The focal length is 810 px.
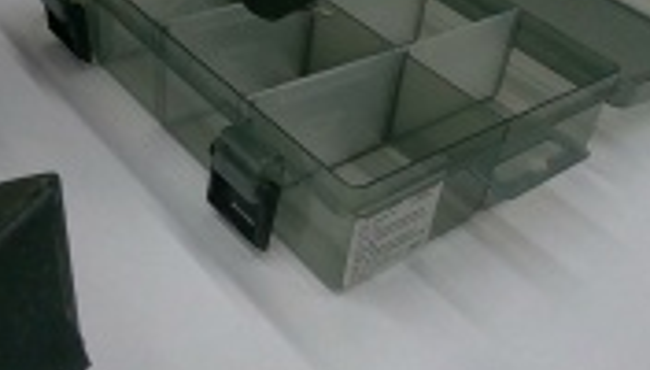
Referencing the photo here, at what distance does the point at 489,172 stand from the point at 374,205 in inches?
1.66

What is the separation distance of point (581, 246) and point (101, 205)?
0.156 meters

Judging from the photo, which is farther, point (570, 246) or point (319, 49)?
point (319, 49)

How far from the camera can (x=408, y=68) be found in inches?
10.58

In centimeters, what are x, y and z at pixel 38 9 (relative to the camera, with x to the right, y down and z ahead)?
(-11.8, -7.3, 34.1)

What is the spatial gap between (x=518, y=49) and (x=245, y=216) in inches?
5.38

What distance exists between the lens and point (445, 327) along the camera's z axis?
0.232 meters

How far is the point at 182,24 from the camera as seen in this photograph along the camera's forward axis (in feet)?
0.873

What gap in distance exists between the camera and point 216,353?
218 mm

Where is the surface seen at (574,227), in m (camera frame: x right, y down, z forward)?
(0.086, 0.015, 0.271)

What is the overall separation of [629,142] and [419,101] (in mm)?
101

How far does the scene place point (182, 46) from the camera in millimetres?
252

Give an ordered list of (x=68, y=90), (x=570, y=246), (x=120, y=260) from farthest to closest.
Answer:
(x=68, y=90), (x=570, y=246), (x=120, y=260)

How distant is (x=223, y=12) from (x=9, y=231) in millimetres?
208

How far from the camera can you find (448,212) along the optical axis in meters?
0.249

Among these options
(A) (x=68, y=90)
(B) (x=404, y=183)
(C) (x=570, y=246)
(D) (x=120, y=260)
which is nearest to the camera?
(B) (x=404, y=183)

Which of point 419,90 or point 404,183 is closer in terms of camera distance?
point 404,183

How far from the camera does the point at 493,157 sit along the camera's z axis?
23.8 cm

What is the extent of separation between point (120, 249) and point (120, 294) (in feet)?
0.055

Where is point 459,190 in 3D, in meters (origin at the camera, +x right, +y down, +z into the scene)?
(0.042, 0.002, 0.243)

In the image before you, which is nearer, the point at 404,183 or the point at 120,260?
the point at 404,183

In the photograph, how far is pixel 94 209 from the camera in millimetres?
255

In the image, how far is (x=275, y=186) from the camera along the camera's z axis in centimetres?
22.8
